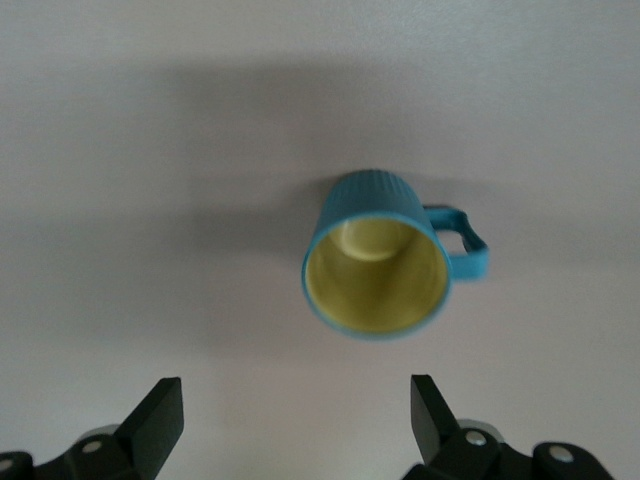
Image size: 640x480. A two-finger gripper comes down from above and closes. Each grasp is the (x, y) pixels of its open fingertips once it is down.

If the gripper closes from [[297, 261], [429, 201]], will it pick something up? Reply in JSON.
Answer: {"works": true}

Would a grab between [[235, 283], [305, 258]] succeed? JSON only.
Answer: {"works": false, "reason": "finger_hits_object"}

